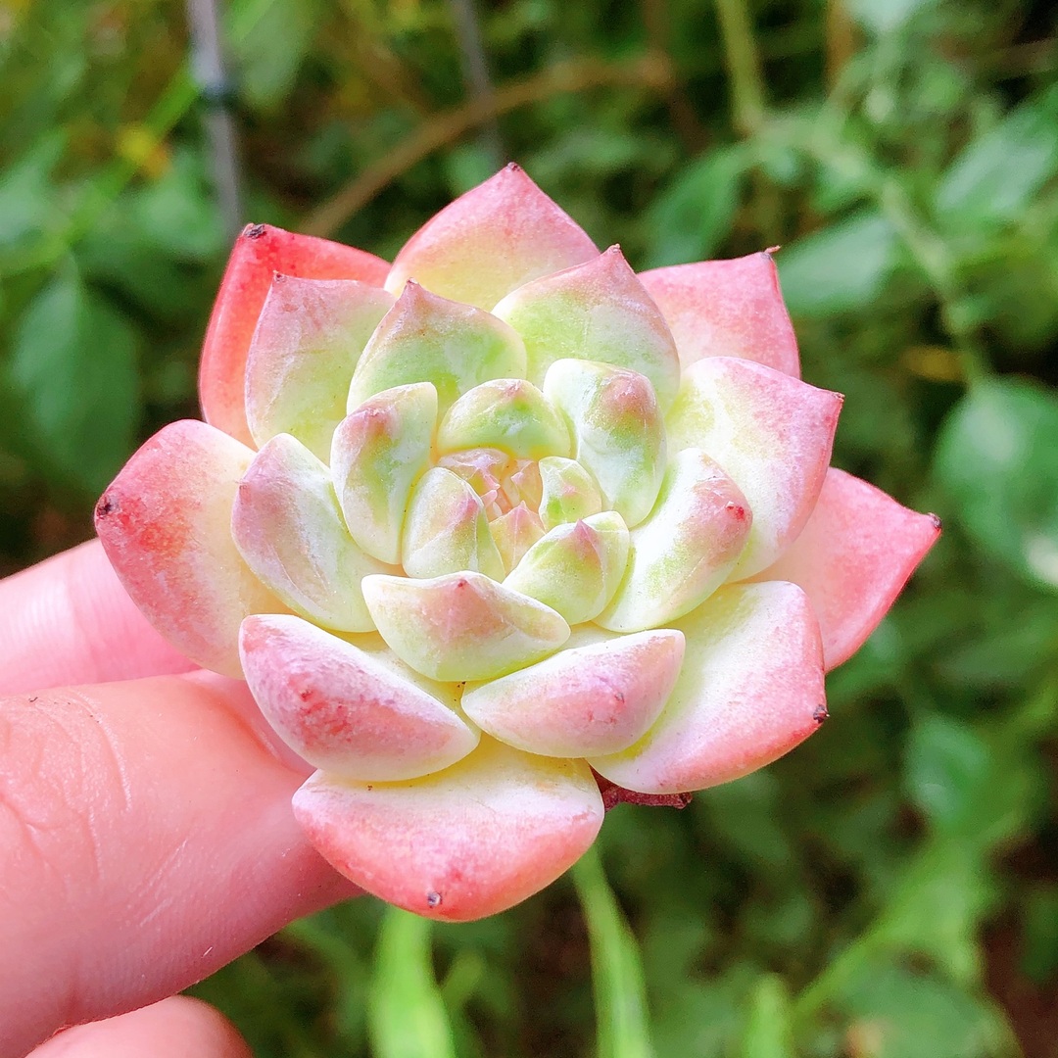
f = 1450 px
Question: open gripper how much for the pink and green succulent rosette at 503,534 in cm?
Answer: 6.4 centimeters

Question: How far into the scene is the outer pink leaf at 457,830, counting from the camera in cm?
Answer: 10.5 centimeters

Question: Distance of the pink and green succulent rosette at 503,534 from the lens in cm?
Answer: 11.8 centimeters

